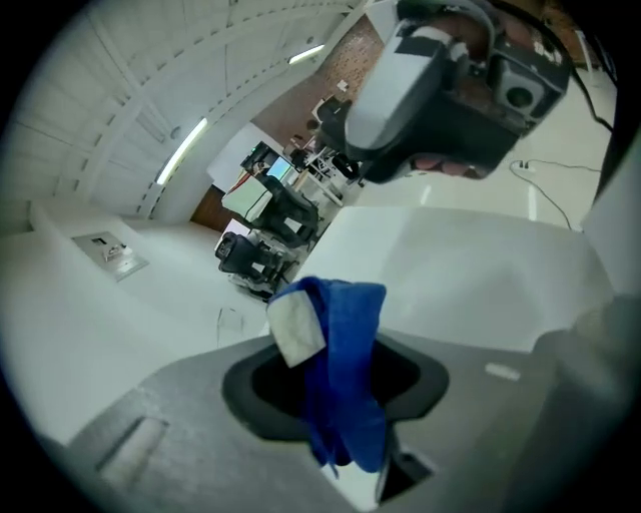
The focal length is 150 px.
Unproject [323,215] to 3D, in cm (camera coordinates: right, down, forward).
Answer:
(-6.4, -62.0, 240.5)

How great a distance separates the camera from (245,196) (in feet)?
3.489

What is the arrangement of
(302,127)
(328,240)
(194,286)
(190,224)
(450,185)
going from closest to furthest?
(328,240), (450,185), (194,286), (190,224), (302,127)

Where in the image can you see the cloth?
(341, 351)

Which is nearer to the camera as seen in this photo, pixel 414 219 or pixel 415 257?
pixel 415 257

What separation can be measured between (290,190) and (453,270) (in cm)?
146.7

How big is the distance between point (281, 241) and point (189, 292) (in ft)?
3.250

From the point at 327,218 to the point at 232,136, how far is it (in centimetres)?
299.9

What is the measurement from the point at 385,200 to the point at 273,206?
3.708ft

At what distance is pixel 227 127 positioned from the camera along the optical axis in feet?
7.374

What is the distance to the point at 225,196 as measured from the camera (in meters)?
1.038

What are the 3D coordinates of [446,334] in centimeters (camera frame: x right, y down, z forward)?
(12.1, 8.2, 11.9)

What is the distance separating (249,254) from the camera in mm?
1772

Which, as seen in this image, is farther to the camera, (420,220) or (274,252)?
(274,252)

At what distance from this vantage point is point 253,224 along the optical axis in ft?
4.265

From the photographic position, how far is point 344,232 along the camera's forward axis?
36.3cm

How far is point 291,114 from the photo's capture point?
4040 millimetres

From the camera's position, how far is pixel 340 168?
85.94 inches
